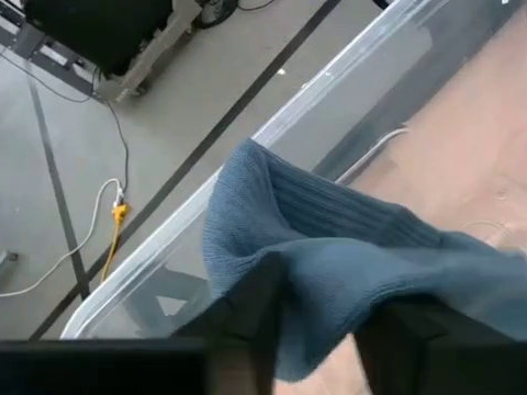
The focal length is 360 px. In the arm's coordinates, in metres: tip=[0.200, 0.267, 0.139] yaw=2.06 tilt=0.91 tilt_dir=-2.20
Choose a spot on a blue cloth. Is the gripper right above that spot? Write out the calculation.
Blue cloth: pixel (362, 263)
Where the gripper would land: (309, 262)
Offset right in the image ≈ 0.021 m
Offset up in the image ≈ -0.007 m
Image right, in the arm's axes = (cos(yaw), sin(yaw)) = (cos(2.06), sin(2.06)) = (-0.470, 0.883)
Image up, in the arm's axes = (-sin(yaw), cos(yaw)) = (-0.883, -0.470)
Move = offset right × image right + offset up × image up = 0.021 × (-0.470, 0.883) + (-0.007) × (-0.883, -0.470) = (-0.004, 0.022) m
Target = tip + move = (0.200, 0.267) + (-0.004, 0.022) = (0.196, 0.289) m
Distance to move = √((-0.004)² + 0.022²) = 0.022 m
Lined up (within 0.02 m)? 0.022 ≥ 0.02, so no
